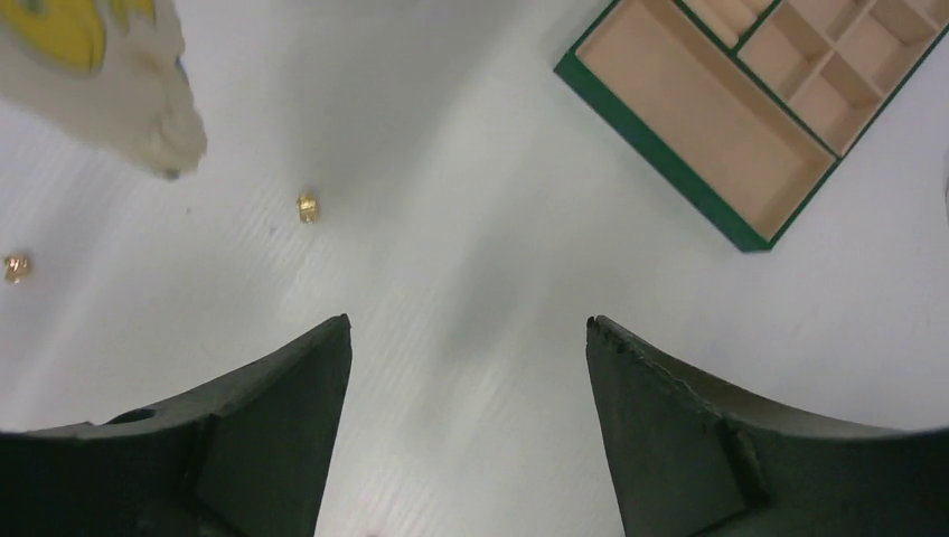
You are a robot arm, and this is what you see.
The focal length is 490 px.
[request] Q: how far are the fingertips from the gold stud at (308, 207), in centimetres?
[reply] 14.0 centimetres.
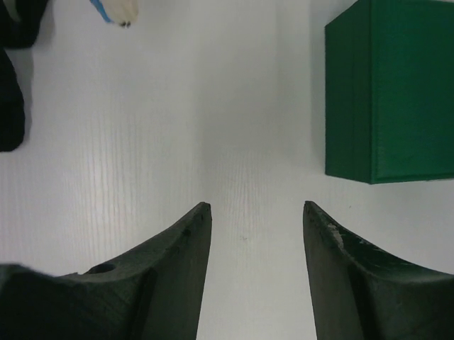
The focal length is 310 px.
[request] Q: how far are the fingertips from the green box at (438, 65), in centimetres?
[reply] 24.7 centimetres.
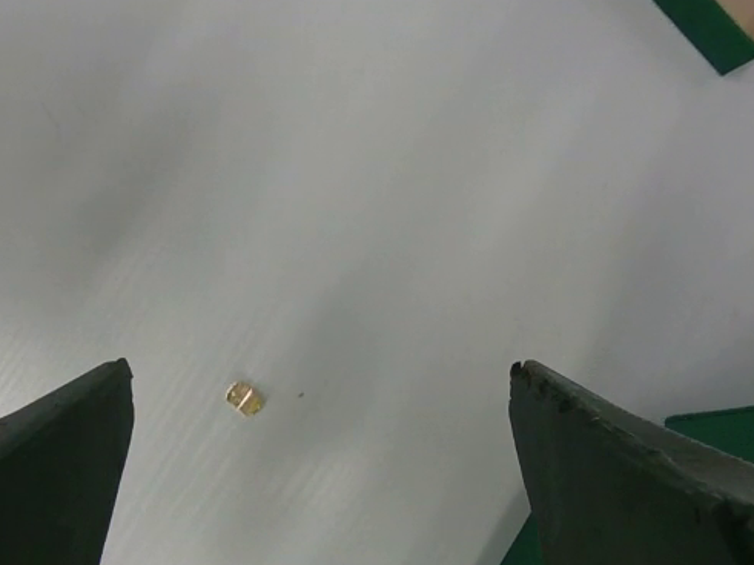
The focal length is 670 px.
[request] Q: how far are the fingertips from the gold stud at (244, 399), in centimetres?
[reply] 12.5 centimetres.
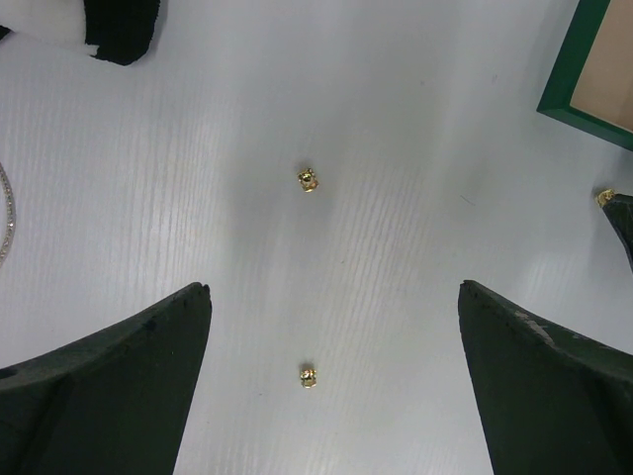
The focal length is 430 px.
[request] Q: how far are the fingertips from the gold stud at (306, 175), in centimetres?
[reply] 10.3 centimetres.
